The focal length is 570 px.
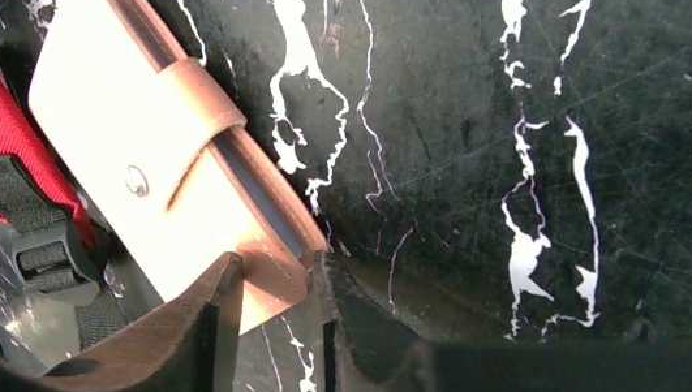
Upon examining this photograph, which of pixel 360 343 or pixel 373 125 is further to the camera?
pixel 373 125

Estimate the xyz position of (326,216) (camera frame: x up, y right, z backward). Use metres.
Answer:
(-0.006, -0.006, -0.152)

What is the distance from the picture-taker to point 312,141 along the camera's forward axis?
143 millimetres

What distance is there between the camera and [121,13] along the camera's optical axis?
14.1 centimetres

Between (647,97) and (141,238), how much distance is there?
139 millimetres

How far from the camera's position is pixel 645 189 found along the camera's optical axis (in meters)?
0.102

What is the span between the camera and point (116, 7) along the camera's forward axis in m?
0.141

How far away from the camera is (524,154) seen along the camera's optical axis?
112 mm

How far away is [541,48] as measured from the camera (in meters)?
0.101

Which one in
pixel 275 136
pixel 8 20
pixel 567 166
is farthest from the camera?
pixel 8 20

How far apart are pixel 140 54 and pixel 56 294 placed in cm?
13.0

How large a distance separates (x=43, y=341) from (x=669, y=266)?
38.6 centimetres

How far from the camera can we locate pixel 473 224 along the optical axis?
126 millimetres

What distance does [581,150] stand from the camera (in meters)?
0.105

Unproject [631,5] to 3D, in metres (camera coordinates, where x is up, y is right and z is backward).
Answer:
(0.030, 0.044, -0.091)

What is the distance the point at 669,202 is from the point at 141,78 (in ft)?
0.392

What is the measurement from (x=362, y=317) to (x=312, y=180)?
60mm

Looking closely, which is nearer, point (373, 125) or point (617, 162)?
point (617, 162)

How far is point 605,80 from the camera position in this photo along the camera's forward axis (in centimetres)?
9.8

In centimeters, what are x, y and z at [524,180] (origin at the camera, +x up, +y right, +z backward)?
(0.3, 3.5, -11.4)

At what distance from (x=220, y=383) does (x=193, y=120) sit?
2.58 inches

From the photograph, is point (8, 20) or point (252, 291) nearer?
point (252, 291)

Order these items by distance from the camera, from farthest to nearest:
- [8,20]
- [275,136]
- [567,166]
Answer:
[8,20], [275,136], [567,166]
